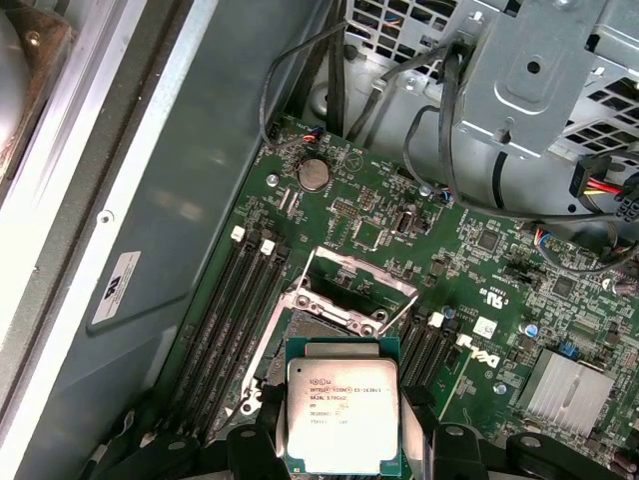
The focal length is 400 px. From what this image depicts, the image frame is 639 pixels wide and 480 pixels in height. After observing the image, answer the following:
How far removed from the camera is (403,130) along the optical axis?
0.274 metres

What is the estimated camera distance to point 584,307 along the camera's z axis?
0.259 metres

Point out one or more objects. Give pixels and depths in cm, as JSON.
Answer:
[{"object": "cpu cover", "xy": [354, 288], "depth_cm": 26.3}]

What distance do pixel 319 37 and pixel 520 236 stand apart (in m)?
0.181

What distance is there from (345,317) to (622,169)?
210 mm

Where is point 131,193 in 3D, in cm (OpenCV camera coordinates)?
(-5.5, -1.5, 11.5)

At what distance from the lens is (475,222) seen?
26.0 cm

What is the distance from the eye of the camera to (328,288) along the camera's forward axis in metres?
0.263

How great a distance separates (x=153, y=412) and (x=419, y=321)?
19.0cm

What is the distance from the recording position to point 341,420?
146 millimetres

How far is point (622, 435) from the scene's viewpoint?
0.260 m

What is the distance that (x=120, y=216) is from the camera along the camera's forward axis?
4.56 inches

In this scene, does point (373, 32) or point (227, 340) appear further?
point (227, 340)

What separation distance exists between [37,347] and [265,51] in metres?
0.163

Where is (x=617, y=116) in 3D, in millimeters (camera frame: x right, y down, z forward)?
(164, -71, 214)

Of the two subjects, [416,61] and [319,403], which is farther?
[416,61]

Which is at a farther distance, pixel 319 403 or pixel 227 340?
pixel 227 340

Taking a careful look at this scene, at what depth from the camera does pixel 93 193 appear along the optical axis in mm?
114
